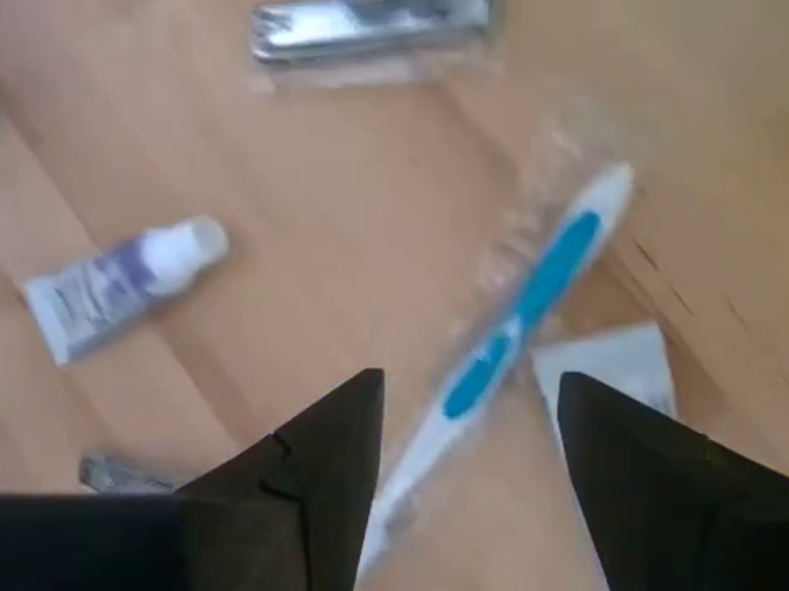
In a 1x2 grid whose cells are indexed by increasing x, which cell contains the folded white packet at 609,365, column 1 or column 0?
column 1
Going by the picture, should the folded white packet at 609,365 be shifted right or left to make it more off-centre?
right
